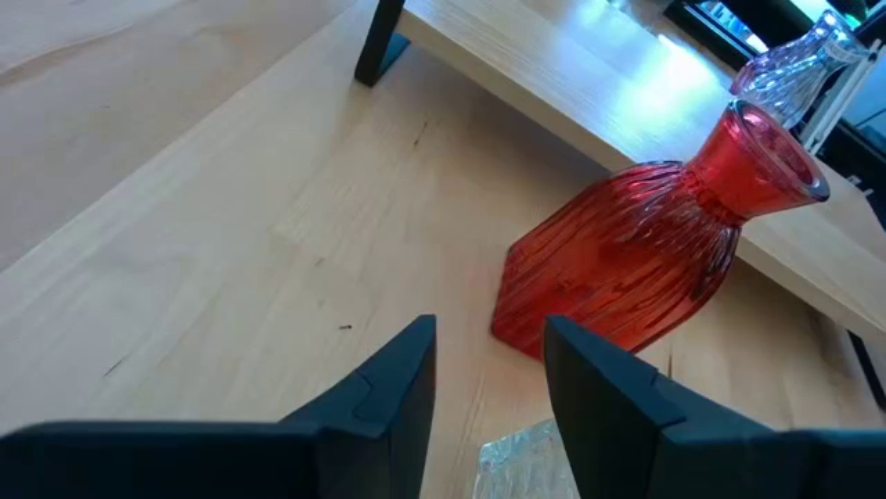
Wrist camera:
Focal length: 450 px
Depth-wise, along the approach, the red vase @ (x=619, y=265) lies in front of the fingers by 1.8 inches.
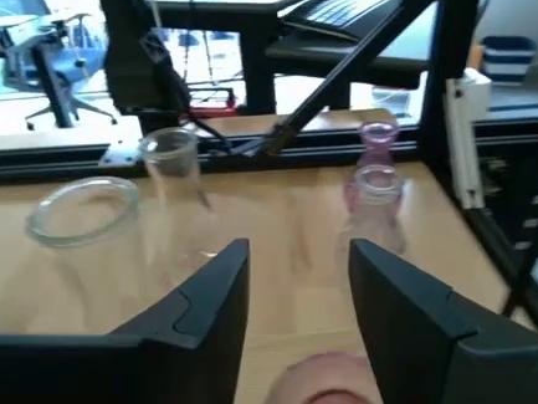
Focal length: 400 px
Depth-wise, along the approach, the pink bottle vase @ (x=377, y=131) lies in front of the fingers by 11.4 inches.
